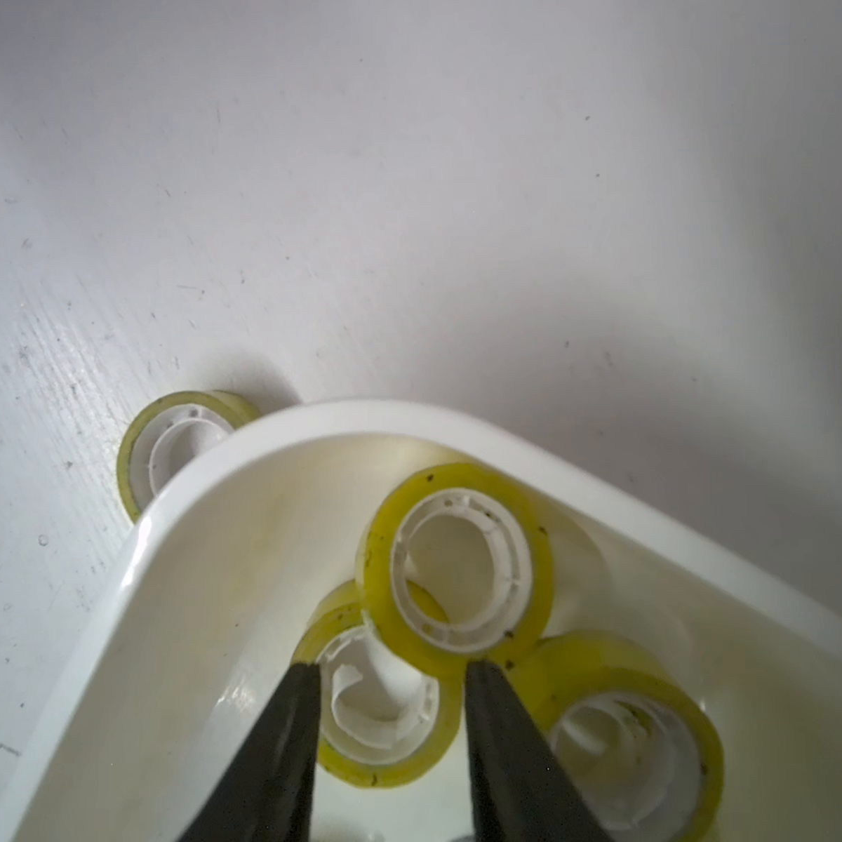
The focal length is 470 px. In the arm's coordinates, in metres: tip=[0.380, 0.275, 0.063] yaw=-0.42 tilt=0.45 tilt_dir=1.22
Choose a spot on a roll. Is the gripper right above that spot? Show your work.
Roll: at (393, 752)
Going straight down, the gripper lands at: (392, 645)
Gap right in the picture: about 0.000 m
Gap up in the picture: about -0.036 m
Picture right, in the arm's axes = (cos(yaw), sin(yaw)) = (cos(-0.42), sin(-0.42)) = (0.913, -0.408)
Picture up, in the arm's axes = (-sin(yaw), cos(yaw)) = (0.408, 0.913)
Move = gap right * picture right + gap up * picture up = 0.000 * (0.913, -0.408) + (-0.036) * (0.408, 0.913) = (-0.015, -0.033) m
Target = tip + move = (0.380, 0.275) + (-0.015, -0.033) = (0.365, 0.242) m
Distance to move = sqrt((-0.015)^2 + (-0.033)^2) = 0.036 m
Lined up (within 0.02 m)? 0.036 >= 0.02, so no
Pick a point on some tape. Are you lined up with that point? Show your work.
Tape: at (182, 425)
Going straight down, the gripper lands at: (392, 645)
Gap right in the picture: about -0.063 m
Gap up in the picture: about 0.048 m
Picture right, in the arm's axes = (cos(yaw), sin(yaw)) = (cos(-0.42), sin(-0.42)) = (0.913, -0.408)
Picture up, in the arm's axes = (-sin(yaw), cos(yaw)) = (0.408, 0.913)
Move = gap right * picture right + gap up * picture up = -0.063 * (0.913, -0.408) + 0.048 * (0.408, 0.913) = (-0.038, 0.070) m
Target = tip + move = (0.380, 0.275) + (-0.038, 0.070) = (0.342, 0.345) m
Distance to move = sqrt((-0.038)^2 + 0.070^2) = 0.080 m
Lined up (within 0.02 m)? 0.080 >= 0.02, so no
